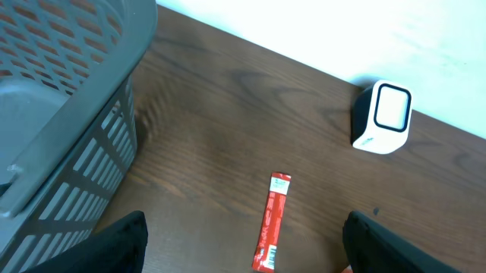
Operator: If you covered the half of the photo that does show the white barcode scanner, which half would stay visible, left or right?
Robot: left
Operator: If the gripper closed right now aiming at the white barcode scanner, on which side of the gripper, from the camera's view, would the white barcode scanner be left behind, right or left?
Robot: right
